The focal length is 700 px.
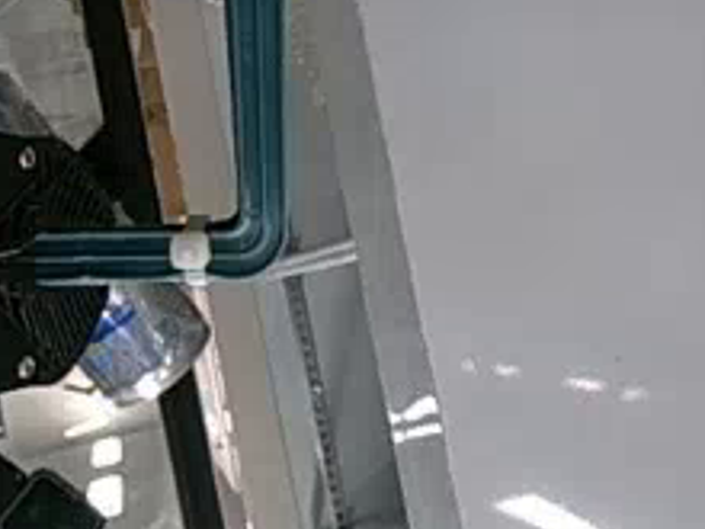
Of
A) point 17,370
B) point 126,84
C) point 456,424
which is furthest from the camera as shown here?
point 126,84

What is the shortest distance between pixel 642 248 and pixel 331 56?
0.135 metres

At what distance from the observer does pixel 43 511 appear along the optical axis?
354 millimetres

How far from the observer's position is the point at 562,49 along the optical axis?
0.259 meters

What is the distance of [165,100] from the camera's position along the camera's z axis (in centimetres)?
84.9

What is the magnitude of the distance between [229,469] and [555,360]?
1.995 feet

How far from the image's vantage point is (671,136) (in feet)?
0.866

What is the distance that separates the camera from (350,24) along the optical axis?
248mm

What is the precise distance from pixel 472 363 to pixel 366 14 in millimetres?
126

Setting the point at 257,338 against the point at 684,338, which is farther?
the point at 257,338

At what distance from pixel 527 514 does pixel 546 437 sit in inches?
1.02

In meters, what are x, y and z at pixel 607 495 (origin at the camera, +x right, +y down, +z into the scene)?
(0.087, 0.079, 0.239)

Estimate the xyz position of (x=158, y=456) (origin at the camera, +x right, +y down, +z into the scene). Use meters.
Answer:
(-0.220, 0.218, 0.780)

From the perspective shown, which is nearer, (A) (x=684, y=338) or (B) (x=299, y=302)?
(A) (x=684, y=338)

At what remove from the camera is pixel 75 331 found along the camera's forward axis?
0.146m

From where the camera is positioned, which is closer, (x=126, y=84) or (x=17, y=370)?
(x=17, y=370)

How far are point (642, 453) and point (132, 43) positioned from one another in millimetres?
777

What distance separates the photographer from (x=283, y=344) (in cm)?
79.9

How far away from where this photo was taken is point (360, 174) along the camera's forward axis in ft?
0.841

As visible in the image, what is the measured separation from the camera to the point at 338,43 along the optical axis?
257mm

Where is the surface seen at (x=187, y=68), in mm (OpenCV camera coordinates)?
(-205, -243, 854)

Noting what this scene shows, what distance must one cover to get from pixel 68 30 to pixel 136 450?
0.518m

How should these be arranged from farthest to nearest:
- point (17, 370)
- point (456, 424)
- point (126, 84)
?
point (126, 84) → point (456, 424) → point (17, 370)
